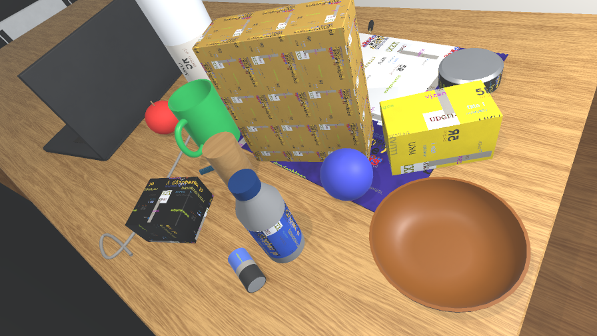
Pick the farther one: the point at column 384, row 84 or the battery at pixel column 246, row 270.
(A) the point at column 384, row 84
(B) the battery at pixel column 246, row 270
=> (A) the point at column 384, row 84
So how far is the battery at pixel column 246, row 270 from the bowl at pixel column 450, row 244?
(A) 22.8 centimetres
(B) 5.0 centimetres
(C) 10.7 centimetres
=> (A) 22.8 centimetres
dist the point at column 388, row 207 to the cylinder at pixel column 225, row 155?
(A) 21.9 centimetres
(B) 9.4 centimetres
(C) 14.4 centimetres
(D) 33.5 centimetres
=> (A) 21.9 centimetres
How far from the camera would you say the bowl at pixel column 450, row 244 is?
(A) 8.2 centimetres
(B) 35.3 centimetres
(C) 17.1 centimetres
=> (B) 35.3 centimetres
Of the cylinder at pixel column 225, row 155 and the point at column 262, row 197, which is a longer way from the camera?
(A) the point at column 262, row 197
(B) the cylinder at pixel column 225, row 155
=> (B) the cylinder at pixel column 225, row 155
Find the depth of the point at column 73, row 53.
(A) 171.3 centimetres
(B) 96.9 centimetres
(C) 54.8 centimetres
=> (C) 54.8 centimetres
